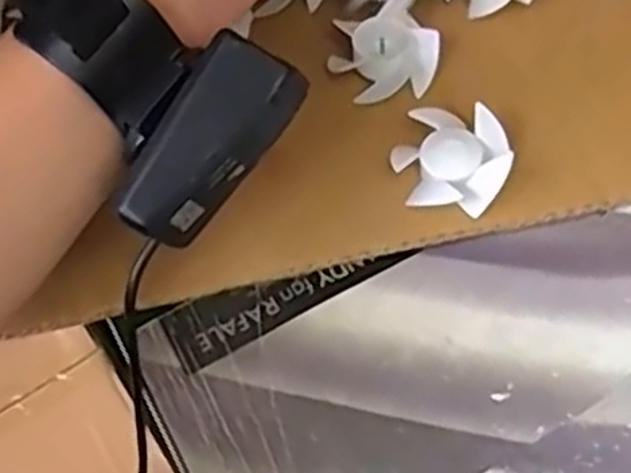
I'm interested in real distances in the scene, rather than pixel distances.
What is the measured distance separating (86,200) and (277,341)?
8.9 centimetres

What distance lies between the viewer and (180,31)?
0.30 metres

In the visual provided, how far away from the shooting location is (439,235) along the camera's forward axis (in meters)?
0.35

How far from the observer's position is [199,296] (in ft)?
1.15

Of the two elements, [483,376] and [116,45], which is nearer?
[116,45]

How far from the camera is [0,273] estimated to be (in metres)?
0.29

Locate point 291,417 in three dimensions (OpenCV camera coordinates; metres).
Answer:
(-0.009, 0.065, 0.325)

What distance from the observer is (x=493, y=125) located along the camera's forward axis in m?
0.35

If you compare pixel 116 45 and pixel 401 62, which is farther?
pixel 401 62

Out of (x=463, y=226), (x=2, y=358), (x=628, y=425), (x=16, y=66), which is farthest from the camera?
(x=2, y=358)

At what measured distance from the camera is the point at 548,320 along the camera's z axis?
0.34m

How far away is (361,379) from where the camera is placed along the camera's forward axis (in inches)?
12.96

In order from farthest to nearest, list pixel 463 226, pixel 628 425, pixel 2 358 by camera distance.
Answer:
pixel 2 358
pixel 463 226
pixel 628 425

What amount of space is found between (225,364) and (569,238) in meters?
0.14

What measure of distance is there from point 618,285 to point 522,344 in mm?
46

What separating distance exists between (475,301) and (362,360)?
50mm

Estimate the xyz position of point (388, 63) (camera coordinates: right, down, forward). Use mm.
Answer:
(30, -72, 374)

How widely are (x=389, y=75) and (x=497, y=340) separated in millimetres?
119

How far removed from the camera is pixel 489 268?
13.75 inches

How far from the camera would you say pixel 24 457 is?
78.9 centimetres

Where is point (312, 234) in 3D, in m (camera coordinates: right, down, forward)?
(-0.001, -0.001, 0.356)

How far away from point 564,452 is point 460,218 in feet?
0.31
